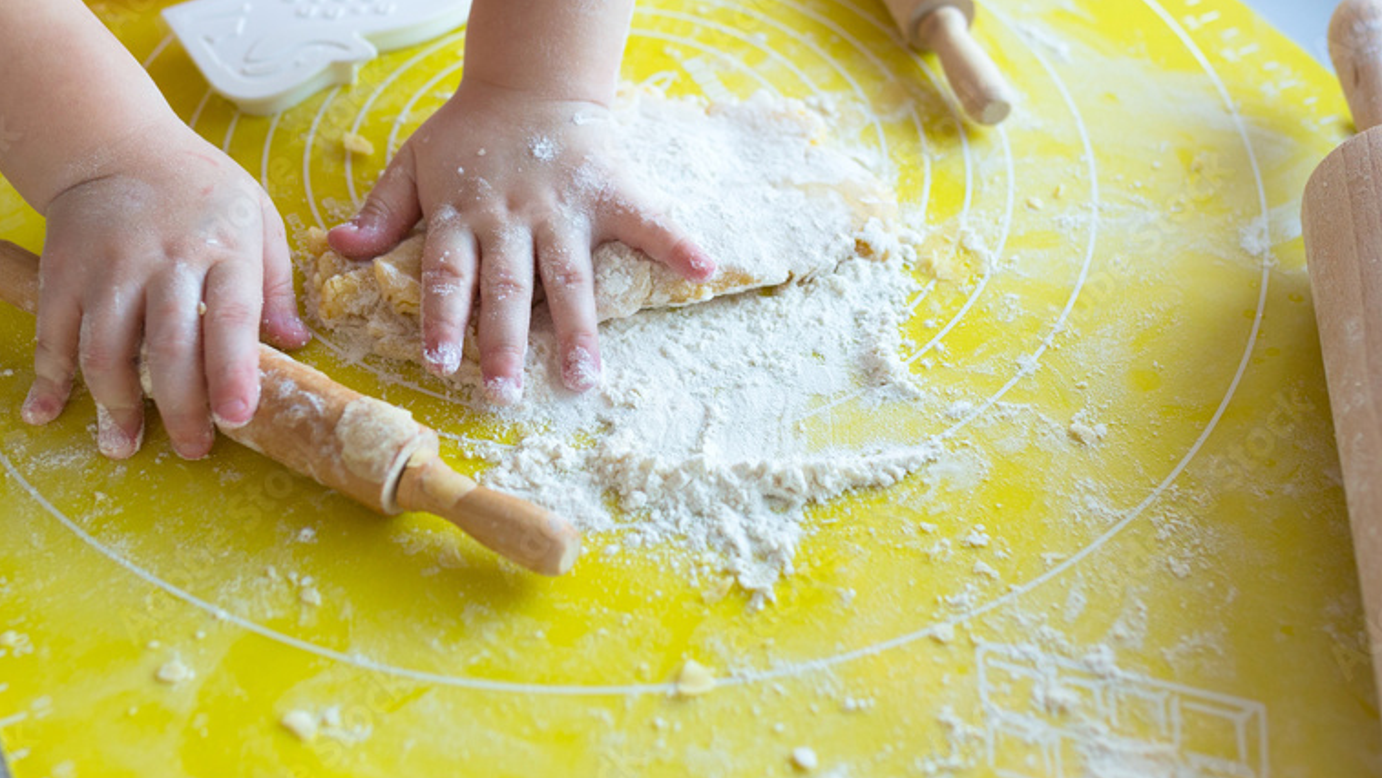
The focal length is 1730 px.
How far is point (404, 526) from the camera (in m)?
0.42
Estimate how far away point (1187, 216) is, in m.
0.50
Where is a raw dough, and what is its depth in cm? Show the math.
Location: (707, 190)
Edge pixels: (313, 311), (866, 168)
Apparent size = sqrt((866 - 313)^2 + (311 - 168)^2) = 571 px
Real size: about 16.0 cm
Depth = focal length * real size / apparent size = 1730 * 16.0 / 571 = 48.5 cm
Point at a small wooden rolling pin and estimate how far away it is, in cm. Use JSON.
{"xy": [345, 442], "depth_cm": 41.5}
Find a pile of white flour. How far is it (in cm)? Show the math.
Location: (714, 358)
Edge pixels: (506, 490), (895, 216)
Apparent size = sqrt((895 - 506)^2 + (490 - 216)^2) = 476 px
Real size: about 12.7 cm
Depth = focal length * real size / apparent size = 1730 * 12.7 / 476 = 46.2 cm
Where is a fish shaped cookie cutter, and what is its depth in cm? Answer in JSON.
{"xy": [327, 13], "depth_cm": 54.9}
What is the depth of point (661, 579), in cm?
41.4
